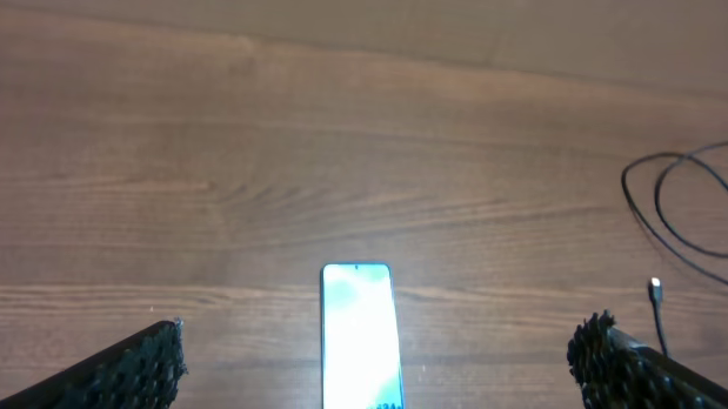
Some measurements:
hey which is further back, the spot at [26, 337] or the spot at [152, 138] spot at [152, 138]
hey which is further back, the spot at [366, 120] or the spot at [175, 210] spot at [366, 120]
How far would I have to move to get from the spot at [368, 339] to the spot at [127, 333] in a straight line (metres)? Round it. Number only. 0.23
What's the distance from my viewpoint to the spot at [324, 283] (metres)? Round it. Number only. 0.41
What's the distance to the spot at [368, 339] from the camera position (metres)? Round it. Number only. 0.39
Please tell me the depth of the spot at [127, 333] as seen from the camera. [metres] Round it. Number only. 0.35
Measure the spot at [366, 120] to the spot at [175, 210], straight line. [metres] Round it. Number only. 0.27
What's the length of the vector from the spot at [26, 337] to the spot at [324, 283] (metres)? Round it. Number only. 0.27
